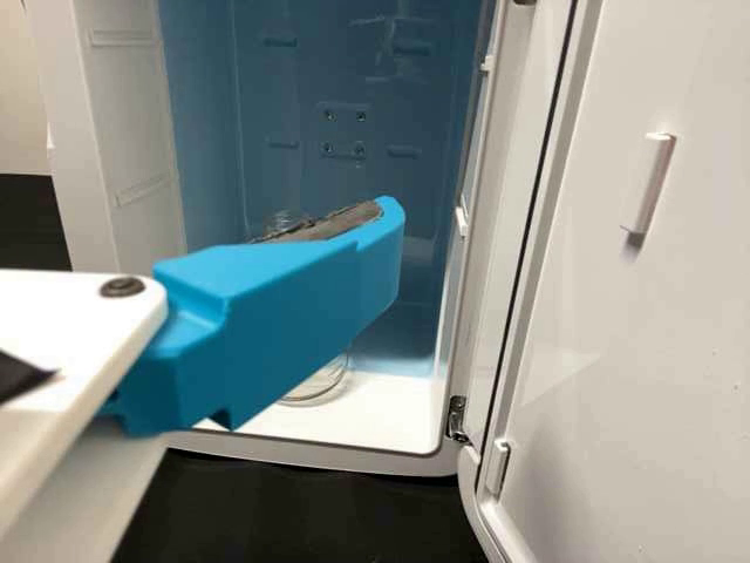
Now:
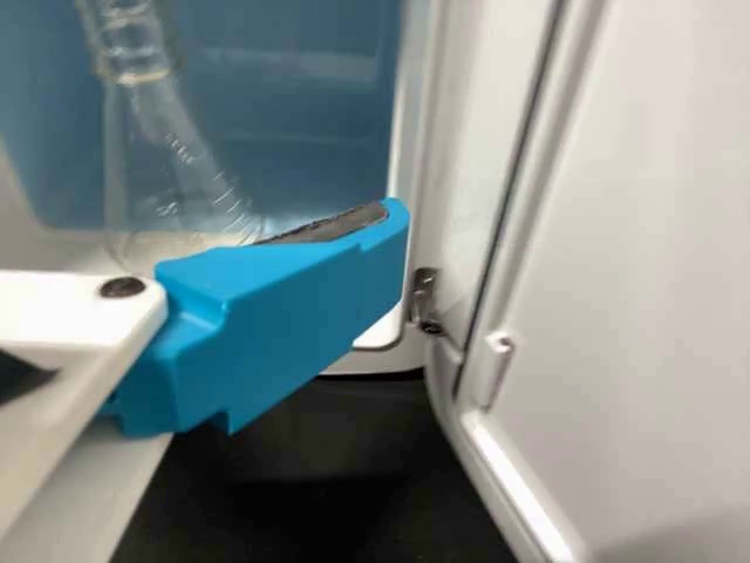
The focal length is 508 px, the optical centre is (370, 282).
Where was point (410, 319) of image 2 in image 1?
[447, 433]
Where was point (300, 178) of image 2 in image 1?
[373, 329]
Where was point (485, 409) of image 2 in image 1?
[496, 498]
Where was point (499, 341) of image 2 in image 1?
[502, 444]
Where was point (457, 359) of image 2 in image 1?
[477, 460]
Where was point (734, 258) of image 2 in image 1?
[598, 389]
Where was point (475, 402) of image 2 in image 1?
[488, 492]
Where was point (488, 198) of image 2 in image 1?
[493, 352]
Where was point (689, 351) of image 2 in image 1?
[589, 440]
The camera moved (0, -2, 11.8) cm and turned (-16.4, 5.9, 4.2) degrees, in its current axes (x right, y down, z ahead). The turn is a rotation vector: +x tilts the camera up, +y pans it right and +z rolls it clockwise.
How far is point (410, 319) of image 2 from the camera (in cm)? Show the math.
Match in image 1: (447, 433)
Lens distortion: small
Corrected for the turn = (447, 433) rotated by (16.4, -5.9, -4.2) degrees = (397, 279)
Disparity in y = 279 - 319 = -40 px
Pixels from centre = 279 - 282 = -3 px
Depth = (focal length · move down - pixels from centre · move ahead) / disparity = (508 · (-2) - (-3) · 11.8) / (-40) = (-1016 - (-35.4)) / (-40) = -980.6 / (-40) = 24.5 cm
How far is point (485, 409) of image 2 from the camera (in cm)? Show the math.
Match in image 1: (496, 498)
Lens distortion: small
Corrected for the turn = (496, 498) rotated by (16.4, -5.9, -4.2) degrees = (443, 332)
Disparity in y = 332 - 409 = -77 px
Pixels from centre = 332 - 282 = 50 px
Depth = (focal length · move down - pixels from centre · move ahead) / disparity = (508 · (-2) - 50 · 11.8) / (-77) = (-1016 - 590) / (-77) = -1606 / (-77) = 20.9 cm
